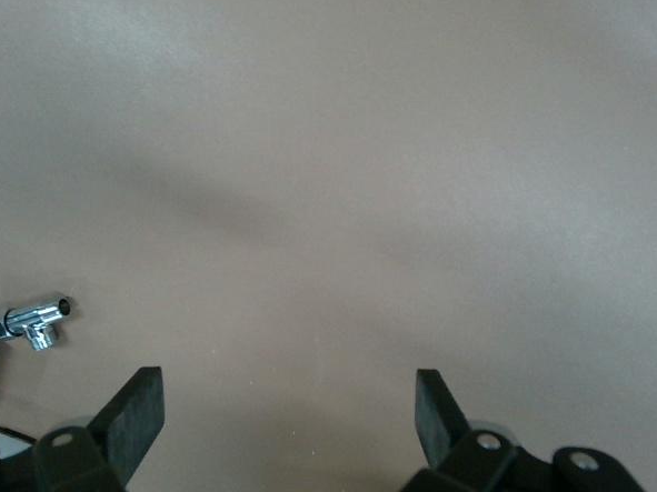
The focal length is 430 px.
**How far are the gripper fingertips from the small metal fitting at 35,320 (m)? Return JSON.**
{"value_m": 0.282}

